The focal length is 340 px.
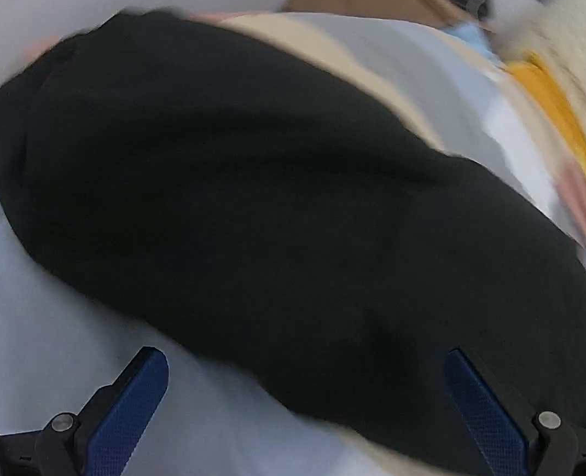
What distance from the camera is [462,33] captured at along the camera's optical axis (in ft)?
1.837

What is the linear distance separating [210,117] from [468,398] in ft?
0.404

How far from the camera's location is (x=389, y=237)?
5.36 inches

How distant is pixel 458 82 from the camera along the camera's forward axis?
0.371 metres

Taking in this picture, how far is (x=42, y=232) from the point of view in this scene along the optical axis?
0.096 meters

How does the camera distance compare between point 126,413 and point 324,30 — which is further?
point 324,30

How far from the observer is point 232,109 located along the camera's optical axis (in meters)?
0.108

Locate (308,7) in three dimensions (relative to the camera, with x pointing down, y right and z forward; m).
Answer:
(-0.605, 0.033, 0.734)

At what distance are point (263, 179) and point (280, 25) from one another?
200 mm

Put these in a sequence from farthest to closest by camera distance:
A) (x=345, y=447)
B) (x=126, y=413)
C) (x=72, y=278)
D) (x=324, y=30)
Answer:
1. (x=324, y=30)
2. (x=345, y=447)
3. (x=72, y=278)
4. (x=126, y=413)

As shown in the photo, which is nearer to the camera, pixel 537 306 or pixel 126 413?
pixel 126 413

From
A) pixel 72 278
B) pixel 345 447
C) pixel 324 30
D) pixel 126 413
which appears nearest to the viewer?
pixel 126 413

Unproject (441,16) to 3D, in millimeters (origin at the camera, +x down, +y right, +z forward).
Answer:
(-474, 306, 549)

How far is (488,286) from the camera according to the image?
0.470 feet

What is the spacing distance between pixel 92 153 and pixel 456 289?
0.156 m

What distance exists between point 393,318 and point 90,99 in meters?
0.141

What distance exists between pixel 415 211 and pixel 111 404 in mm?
136

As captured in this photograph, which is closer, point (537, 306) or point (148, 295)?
point (148, 295)

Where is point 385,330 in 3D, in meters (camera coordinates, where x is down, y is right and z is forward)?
(0.037, 0.037, 0.128)

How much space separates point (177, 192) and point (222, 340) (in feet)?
0.175

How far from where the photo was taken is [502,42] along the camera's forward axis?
73.0 centimetres

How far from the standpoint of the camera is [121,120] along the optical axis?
3.74 inches

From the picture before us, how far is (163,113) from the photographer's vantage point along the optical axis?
99 millimetres
